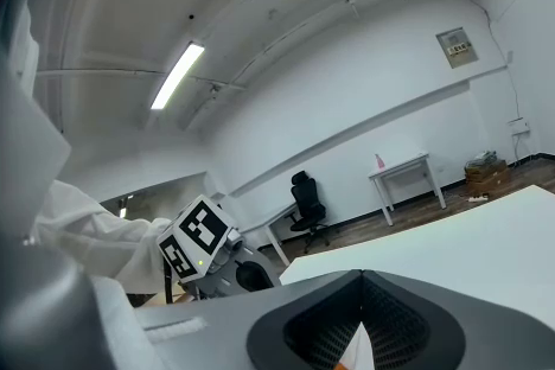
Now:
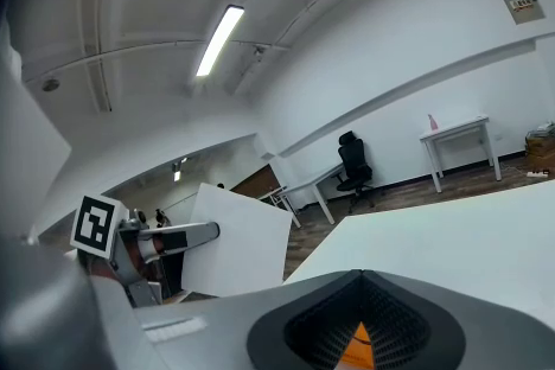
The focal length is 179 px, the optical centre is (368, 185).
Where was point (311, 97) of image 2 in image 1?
[264, 138]
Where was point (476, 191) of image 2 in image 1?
[424, 221]
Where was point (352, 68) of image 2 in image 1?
[304, 110]
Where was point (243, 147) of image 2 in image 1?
[191, 186]
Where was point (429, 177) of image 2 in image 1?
[380, 211]
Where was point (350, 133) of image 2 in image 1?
[302, 172]
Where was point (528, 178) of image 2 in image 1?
[470, 203]
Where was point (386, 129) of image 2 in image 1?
[336, 169]
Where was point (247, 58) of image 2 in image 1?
[202, 95]
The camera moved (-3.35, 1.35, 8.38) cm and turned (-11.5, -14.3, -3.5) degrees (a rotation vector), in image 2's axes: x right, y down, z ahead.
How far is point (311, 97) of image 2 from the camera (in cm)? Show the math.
Match in image 1: (264, 138)
Lens distortion: too large to triangulate
Depth ~ 250.2 cm
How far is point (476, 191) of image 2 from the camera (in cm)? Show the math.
Match in image 1: (424, 221)
Lens distortion: too large to triangulate
Depth ~ 164.3 cm
